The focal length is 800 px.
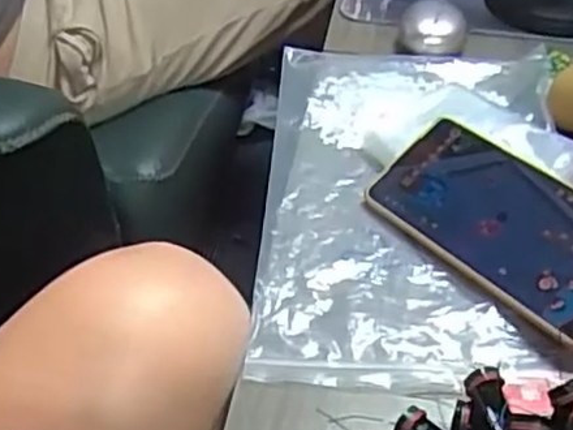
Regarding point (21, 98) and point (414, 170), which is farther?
point (21, 98)

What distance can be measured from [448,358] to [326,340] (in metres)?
0.063

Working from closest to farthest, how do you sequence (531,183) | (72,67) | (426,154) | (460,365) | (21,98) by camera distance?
(460,365) → (531,183) → (426,154) → (21,98) → (72,67)

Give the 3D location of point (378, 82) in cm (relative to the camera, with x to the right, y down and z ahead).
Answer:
(6.7, -9.6, 58.2)

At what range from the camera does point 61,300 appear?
35.9 cm

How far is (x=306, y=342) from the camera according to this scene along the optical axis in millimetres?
410

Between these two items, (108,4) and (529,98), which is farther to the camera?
(108,4)

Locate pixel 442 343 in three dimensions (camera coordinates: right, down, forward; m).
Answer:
(0.080, 0.066, 0.406)

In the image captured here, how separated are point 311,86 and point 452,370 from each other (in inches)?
10.49

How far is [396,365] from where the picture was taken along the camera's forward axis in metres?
0.397

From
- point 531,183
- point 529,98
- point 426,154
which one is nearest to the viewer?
point 531,183

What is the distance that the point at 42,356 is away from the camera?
0.343m

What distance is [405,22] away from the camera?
0.619m

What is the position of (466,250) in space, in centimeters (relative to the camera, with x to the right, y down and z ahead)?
(10.1, 2.0, 44.3)

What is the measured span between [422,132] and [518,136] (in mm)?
60

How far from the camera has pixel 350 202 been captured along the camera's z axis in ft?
1.618

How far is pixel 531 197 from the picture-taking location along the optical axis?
0.441 meters

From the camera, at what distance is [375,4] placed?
691mm

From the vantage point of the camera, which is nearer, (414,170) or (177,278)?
(177,278)

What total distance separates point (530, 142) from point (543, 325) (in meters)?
0.137

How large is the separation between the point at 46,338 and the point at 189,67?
86.1 cm

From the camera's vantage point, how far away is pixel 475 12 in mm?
679

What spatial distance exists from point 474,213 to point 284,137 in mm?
150
